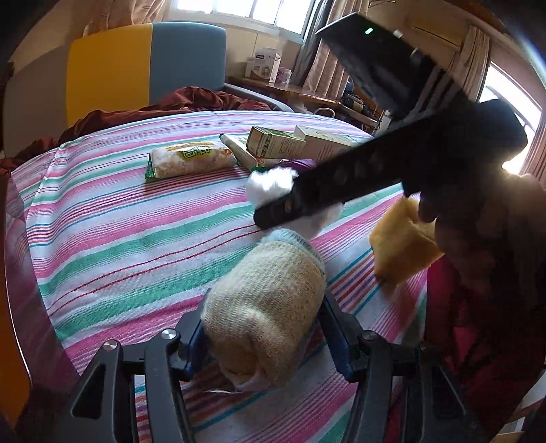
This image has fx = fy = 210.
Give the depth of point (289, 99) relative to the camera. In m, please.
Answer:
0.853 m
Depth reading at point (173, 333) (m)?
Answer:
0.074 m
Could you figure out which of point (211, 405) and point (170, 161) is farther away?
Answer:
Point (170, 161)
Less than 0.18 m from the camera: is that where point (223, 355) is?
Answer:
Yes
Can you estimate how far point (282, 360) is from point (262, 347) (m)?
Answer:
0.011 m
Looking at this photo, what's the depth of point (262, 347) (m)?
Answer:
0.074 m
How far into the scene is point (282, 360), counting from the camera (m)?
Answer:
0.076 m
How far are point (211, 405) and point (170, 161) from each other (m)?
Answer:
0.215 m
